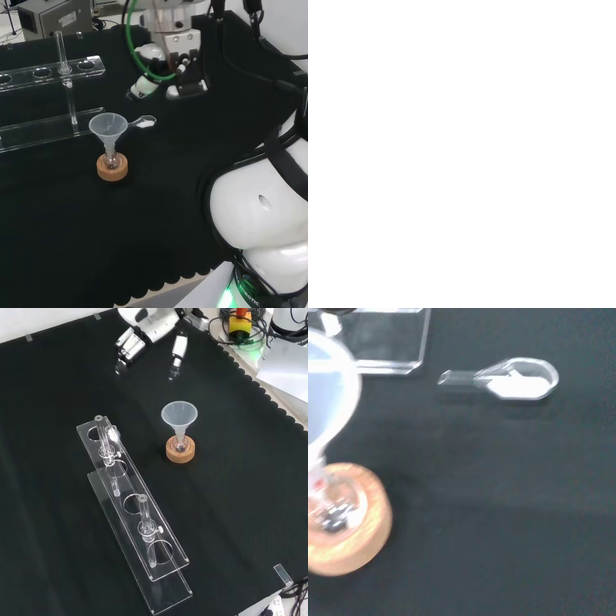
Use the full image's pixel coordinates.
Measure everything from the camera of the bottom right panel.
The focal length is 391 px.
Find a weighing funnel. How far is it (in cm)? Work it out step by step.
Pixel: (516, 380)
Edges: (439, 378), (558, 378)
Span in pixels = 558 − 439 = 119 px
Actual span ≈ 11.2 cm
Depth = focal length × actual span ÷ span in pixels = 391 × 11.2 ÷ 119 = 36.8 cm
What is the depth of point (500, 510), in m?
0.312
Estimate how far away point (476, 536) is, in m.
0.302
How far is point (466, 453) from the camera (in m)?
0.341
